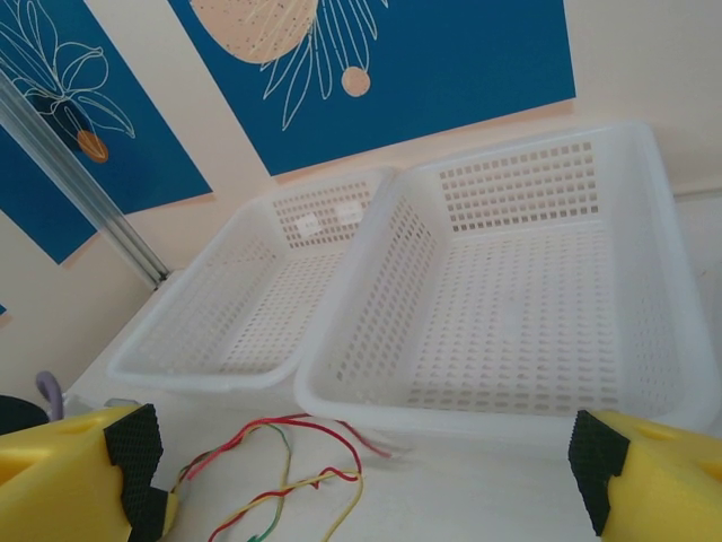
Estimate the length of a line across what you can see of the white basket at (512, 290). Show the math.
Physical size ≈ 27.3 cm
Edge pixels: (313, 322), (689, 273)
Size in pixels = √((689 - 313)² + (322 - 273)²) = 379 px
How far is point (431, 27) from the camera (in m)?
0.459
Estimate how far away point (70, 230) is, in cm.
79.7
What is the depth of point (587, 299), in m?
0.407
